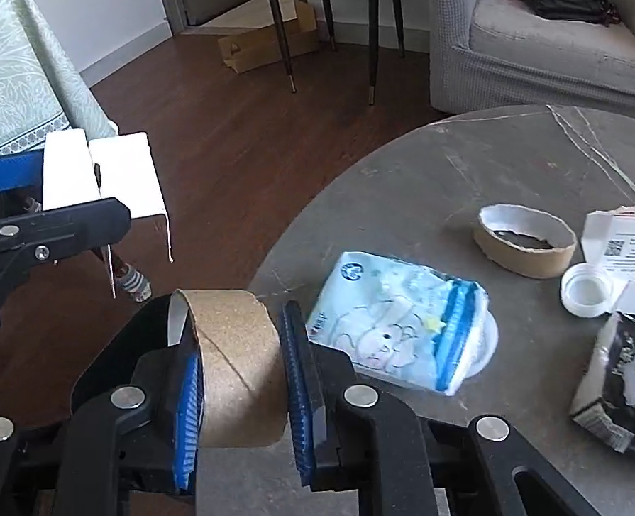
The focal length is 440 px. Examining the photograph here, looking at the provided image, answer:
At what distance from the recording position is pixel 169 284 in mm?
913

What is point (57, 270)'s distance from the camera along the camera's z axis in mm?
960

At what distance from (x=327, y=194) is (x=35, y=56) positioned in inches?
17.74

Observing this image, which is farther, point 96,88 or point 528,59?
point 96,88

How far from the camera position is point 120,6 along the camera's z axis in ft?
5.65

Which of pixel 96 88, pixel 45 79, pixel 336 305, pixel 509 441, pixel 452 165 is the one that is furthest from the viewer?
pixel 96 88

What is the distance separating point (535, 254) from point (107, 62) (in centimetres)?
215.2

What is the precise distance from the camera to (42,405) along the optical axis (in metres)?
0.71

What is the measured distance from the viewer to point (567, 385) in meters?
0.18

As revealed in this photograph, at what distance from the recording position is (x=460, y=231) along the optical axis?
249mm

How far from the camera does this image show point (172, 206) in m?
1.09

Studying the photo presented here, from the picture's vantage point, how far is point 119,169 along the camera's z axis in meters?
0.18

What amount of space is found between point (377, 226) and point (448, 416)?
121 millimetres

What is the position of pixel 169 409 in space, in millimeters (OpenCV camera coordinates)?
(-27, 30, 78)

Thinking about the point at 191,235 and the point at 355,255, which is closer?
the point at 355,255

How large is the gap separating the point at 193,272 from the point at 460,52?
80.6 cm

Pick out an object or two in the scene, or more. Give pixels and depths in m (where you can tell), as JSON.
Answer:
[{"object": "brown cardboard tube", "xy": [237, 366], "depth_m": 0.102}, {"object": "tape-roll core", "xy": [523, 238]}, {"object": "blue tissue pack", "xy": [399, 326], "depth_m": 0.180}, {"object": "round grey table", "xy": [564, 161], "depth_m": 0.282}]

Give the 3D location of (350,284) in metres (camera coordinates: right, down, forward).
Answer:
(0.015, 0.012, 0.201)
